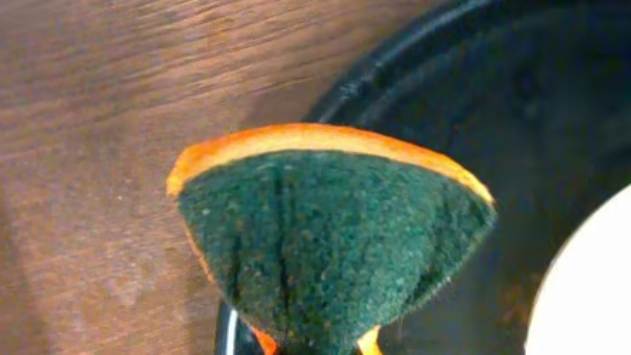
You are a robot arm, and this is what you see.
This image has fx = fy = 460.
Can you tell if the sponge near 329,230 is more than 10 cm away from the camera? Answer yes or no. Not visible? Then just say "null".
No.
Next: the point at 498,173 or the point at 368,203, which is closer to the camera?
point at 368,203
